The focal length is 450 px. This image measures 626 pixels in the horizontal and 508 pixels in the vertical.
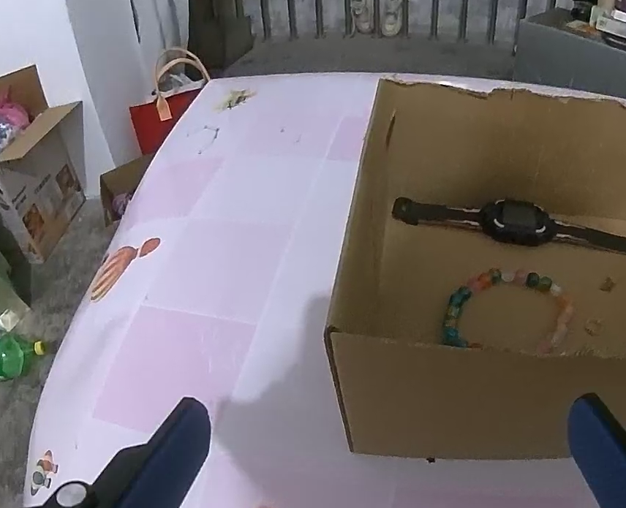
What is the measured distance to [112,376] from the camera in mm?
282

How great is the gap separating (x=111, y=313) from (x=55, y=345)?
753 millimetres

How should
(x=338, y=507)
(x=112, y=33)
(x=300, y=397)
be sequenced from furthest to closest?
1. (x=112, y=33)
2. (x=300, y=397)
3. (x=338, y=507)

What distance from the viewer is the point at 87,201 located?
1.298 m

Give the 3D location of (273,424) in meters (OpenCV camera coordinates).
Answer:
(-0.025, 0.096, 0.243)

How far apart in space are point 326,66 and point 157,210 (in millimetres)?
1640

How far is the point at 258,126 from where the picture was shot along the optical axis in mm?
505

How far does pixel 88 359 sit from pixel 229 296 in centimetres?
12.1

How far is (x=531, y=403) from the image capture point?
0.157 metres

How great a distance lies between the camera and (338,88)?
0.557 m

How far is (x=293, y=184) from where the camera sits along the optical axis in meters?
0.408

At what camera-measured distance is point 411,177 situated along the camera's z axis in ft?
1.139

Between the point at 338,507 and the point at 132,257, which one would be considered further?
the point at 132,257

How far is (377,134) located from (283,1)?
7.268 ft

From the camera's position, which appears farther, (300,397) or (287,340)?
(287,340)

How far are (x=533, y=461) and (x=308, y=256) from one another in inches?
8.33

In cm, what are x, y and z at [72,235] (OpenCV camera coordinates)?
(-71.6, -6.1, 119.3)

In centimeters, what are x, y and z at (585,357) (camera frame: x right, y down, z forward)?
(9.1, 3.5, 12.9)

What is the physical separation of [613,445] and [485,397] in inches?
3.59

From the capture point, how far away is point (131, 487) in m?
0.071

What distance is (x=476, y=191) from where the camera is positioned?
34.1 centimetres

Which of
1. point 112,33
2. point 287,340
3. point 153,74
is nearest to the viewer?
point 287,340

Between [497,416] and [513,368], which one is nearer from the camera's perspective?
[513,368]
